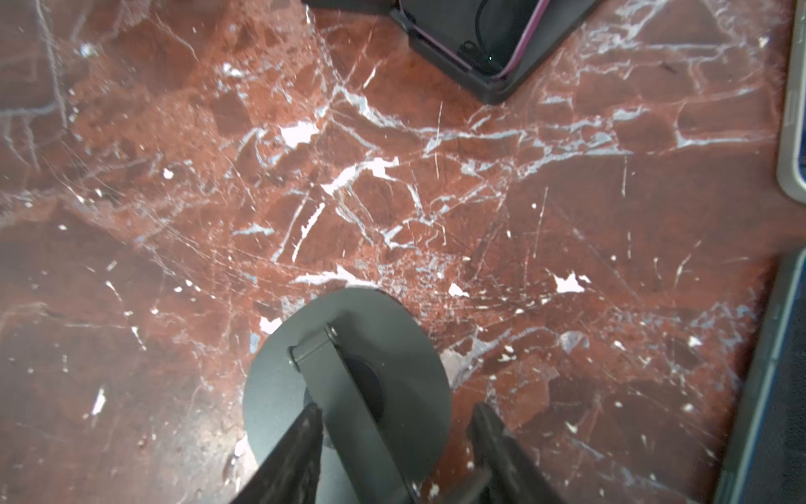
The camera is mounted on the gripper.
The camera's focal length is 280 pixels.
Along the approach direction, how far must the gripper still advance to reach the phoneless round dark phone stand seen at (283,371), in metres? 0.027m
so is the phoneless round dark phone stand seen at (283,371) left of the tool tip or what Yes
